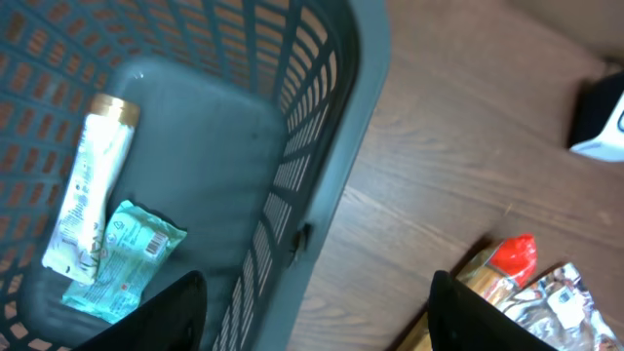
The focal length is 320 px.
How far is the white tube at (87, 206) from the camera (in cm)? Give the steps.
Actual size ≈ 21.1 cm
Edges: (66, 276), (121, 100)
Size in pixels = √((121 - 66)² + (276 - 100)²) = 184 px
Depth = focal length · actual size / size in pixels = 320 · 21.1 / 184 = 36.7 cm
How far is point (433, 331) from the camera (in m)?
0.089
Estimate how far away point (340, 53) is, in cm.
19.3
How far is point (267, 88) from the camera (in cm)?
36.7
